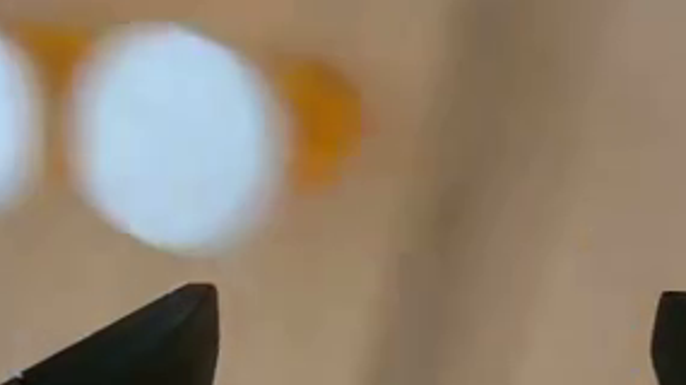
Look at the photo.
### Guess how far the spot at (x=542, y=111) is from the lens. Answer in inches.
13.4in

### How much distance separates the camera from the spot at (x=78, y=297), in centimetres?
24.9cm

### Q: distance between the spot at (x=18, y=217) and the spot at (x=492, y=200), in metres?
0.199m

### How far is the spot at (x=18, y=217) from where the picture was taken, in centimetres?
25.2cm

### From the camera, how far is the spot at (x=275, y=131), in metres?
0.153m

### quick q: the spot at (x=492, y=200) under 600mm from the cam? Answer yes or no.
yes

